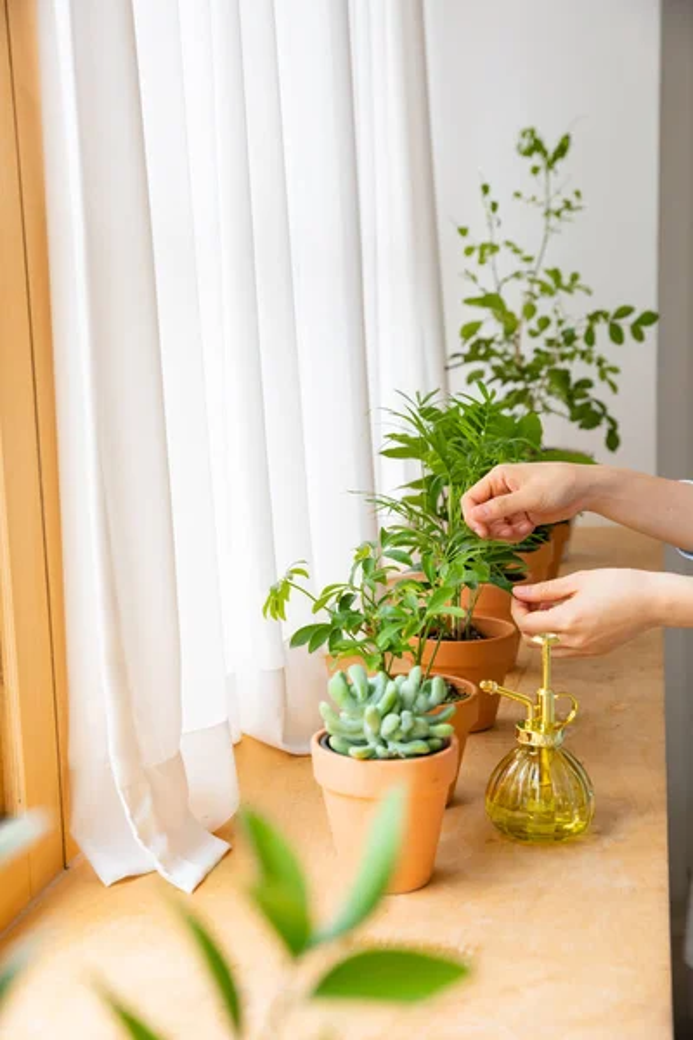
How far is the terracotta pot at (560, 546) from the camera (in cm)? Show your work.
Endpoints: (561, 522), (556, 577)
Actual span ≈ 11.2 cm
Span in the image = √((561 - 556)² + (577 - 522)²) = 55 px
Focal length ≈ 1160 px
Distance from the camera = focal length × actual span / span in the image = 1160 × 11.2 / 55 = 236.2 cm
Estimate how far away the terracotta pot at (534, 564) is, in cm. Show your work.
Endpoints: (545, 542), (545, 580)
Actual span ≈ 6.8 cm
Span in the image = 580 - 542 = 38 px
Distance from the camera = focal length × actual span / span in the image = 1160 × 6.8 / 38 = 207.6 cm
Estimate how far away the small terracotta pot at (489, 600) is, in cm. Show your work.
Endpoints: (461, 596), (511, 604)
Actual span ≈ 7.7 cm
Span in the image = √((511 - 461)² + (604 - 596)²) = 51 px
Distance from the camera = focal length × actual span / span in the image = 1160 × 7.7 / 51 = 175.1 cm
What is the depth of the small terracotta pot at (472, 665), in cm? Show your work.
Endpoints: (474, 617), (474, 733)
Actual span ≈ 14.4 cm
Span in the image = 733 - 617 = 116 px
Distance from the camera = focal length × actual span / span in the image = 1160 × 14.4 / 116 = 144.0 cm
